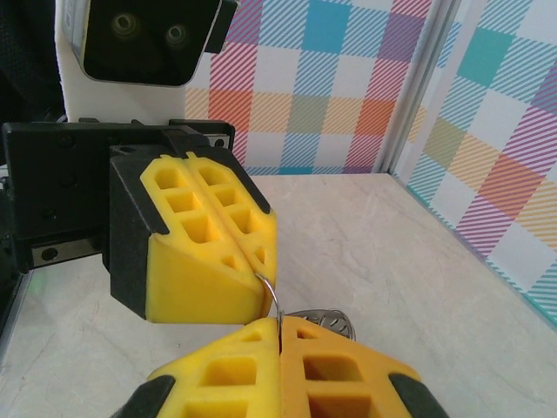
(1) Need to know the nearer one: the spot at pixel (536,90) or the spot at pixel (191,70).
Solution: the spot at pixel (191,70)
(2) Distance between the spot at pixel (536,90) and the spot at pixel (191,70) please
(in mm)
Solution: 630mm
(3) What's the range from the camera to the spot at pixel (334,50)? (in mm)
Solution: 686mm
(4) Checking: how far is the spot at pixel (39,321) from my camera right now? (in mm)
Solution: 389mm
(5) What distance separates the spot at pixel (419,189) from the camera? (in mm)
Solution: 802mm
